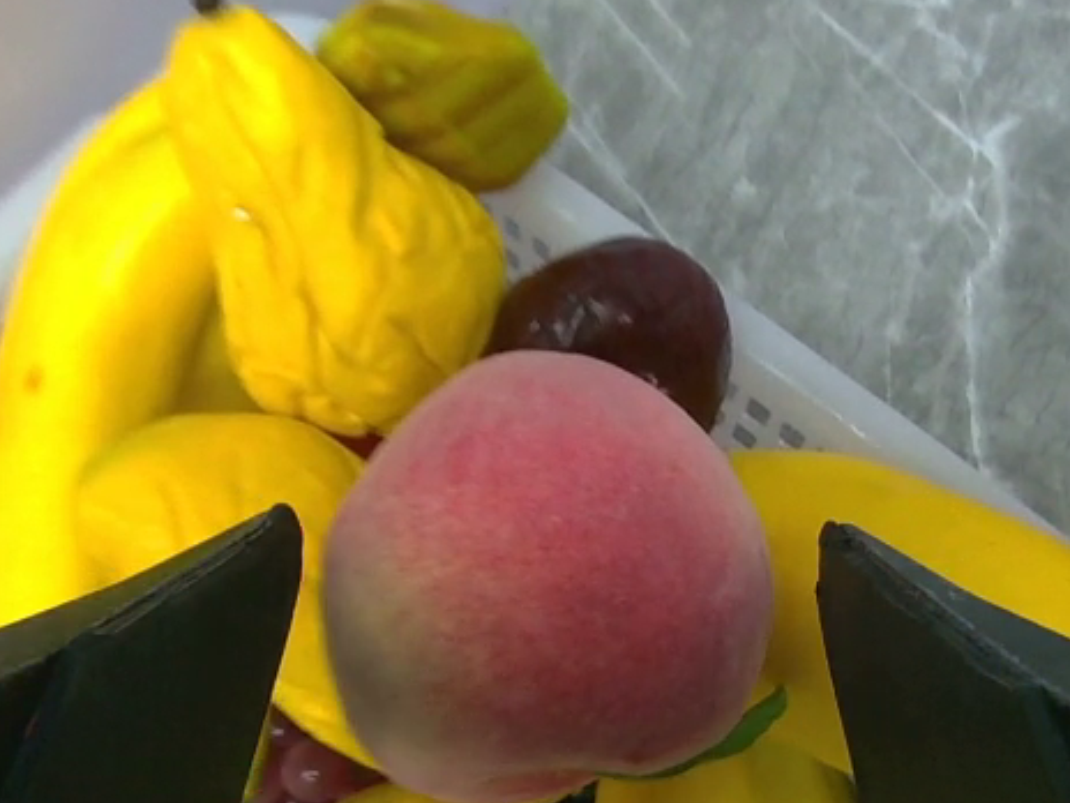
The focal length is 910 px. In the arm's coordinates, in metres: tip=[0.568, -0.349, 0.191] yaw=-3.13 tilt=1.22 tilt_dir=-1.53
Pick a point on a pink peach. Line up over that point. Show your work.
Pink peach: at (549, 575)
Going straight down, the gripper lands at: (555, 537)
Gap right in the picture ≈ 0.003 m
Gap up in the picture ≈ -0.011 m
Picture right, in the arm's axes = (cos(yaw), sin(yaw)) = (cos(-3.13), sin(-3.13)) = (-1.000, -0.012)
Picture up, in the arm's axes = (-sin(yaw), cos(yaw)) = (0.012, -1.000)
Move = gap right × picture right + gap up × picture up = 0.003 × (-1.000, -0.012) + (-0.011) × (0.012, -1.000) = (-0.003, 0.011) m
Target = tip + move = (0.568, -0.349) + (-0.003, 0.011) = (0.565, -0.338) m
Length of the move = √((-0.003)² + 0.011²) = 0.011 m
Lined up before moving (within 0.02 m)? 0.011 < 0.02, so yes
